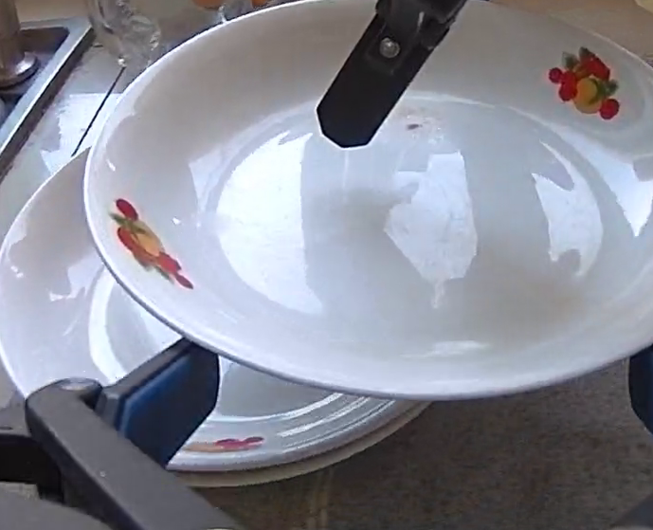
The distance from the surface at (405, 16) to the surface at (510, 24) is 0.067 m.
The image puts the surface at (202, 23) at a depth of 0.314 m.
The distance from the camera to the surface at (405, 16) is 0.157 m.
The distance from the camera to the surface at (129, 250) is 0.153 m.
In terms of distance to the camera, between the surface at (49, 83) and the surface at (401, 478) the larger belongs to the surface at (49, 83).
